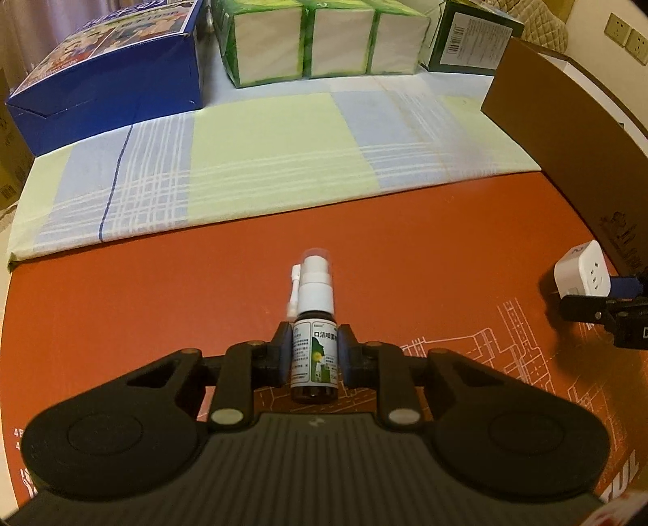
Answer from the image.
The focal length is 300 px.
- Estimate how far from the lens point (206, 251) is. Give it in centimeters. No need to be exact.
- Approx. 19 centimeters.
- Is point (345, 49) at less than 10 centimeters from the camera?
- No.
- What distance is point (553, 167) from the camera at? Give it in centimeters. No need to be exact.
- Approx. 26 centimeters.
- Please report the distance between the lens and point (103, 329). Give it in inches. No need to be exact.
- Approx. 6 inches.
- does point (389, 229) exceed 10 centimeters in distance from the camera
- Yes.
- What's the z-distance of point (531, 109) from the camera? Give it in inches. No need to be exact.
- Approx. 10 inches.
